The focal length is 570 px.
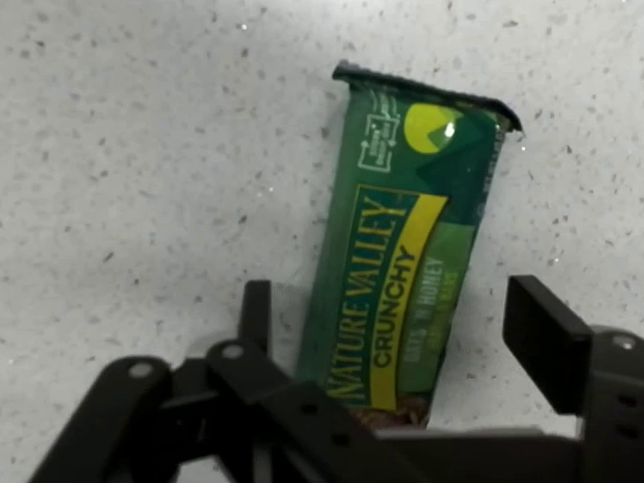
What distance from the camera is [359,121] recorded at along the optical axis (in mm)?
157

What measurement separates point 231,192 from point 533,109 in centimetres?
10.2

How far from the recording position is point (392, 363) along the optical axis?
0.546ft

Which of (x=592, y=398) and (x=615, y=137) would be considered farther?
(x=615, y=137)

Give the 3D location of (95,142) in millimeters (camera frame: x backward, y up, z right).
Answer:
(-158, 28, -65)

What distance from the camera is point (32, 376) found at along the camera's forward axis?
17.1 cm

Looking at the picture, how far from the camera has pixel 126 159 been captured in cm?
16.1

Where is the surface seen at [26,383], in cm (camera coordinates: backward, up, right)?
(-17.1, -4.4, -9.3)

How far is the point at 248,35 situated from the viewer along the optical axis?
16.2cm

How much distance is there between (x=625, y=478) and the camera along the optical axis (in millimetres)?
80

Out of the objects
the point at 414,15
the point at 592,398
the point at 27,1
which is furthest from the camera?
the point at 414,15

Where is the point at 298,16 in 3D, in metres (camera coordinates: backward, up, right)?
(-0.164, 0.065, -0.007)

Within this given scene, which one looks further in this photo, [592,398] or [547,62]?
[547,62]

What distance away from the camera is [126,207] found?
0.17 m

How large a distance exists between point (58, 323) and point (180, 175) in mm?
60

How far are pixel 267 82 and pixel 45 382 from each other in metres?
0.12

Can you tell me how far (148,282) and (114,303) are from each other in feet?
0.04

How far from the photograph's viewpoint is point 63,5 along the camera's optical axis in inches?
5.79

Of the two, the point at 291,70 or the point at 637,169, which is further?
the point at 637,169

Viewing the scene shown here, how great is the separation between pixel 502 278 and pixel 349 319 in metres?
0.07

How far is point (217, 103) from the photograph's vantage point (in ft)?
0.54

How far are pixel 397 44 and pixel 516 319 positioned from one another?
88 millimetres

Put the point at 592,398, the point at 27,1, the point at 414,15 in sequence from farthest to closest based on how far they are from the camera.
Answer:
the point at 414,15, the point at 27,1, the point at 592,398
